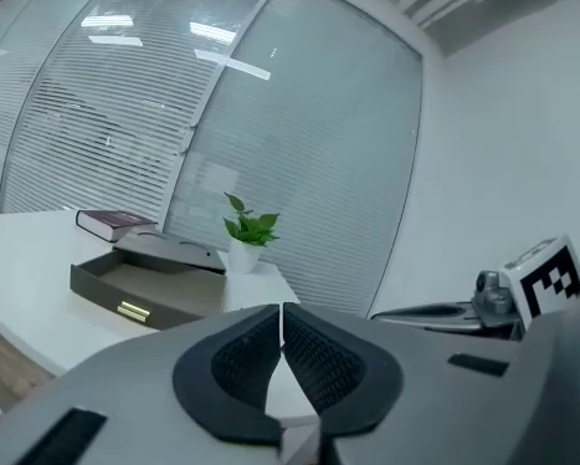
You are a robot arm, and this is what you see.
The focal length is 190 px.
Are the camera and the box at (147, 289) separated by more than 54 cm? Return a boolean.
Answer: False
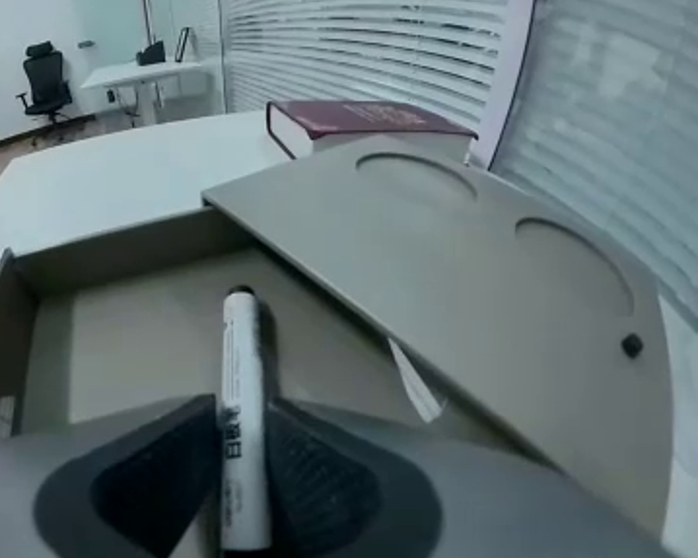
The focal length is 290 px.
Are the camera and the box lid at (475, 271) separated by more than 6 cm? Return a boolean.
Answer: True
